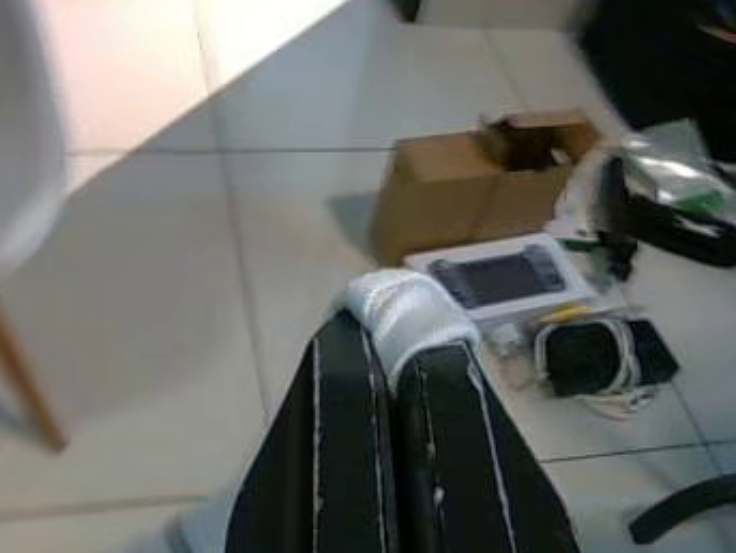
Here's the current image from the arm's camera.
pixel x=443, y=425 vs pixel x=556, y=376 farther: pixel x=556, y=376
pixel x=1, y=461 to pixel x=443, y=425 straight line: 38.1 in
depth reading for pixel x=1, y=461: 37.1 in
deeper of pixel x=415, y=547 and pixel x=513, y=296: pixel x=513, y=296
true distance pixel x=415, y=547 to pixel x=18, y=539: 36.7 in
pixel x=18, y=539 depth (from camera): 35.3 in
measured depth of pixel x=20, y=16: 30.9 in
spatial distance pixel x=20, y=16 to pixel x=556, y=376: 29.5 in
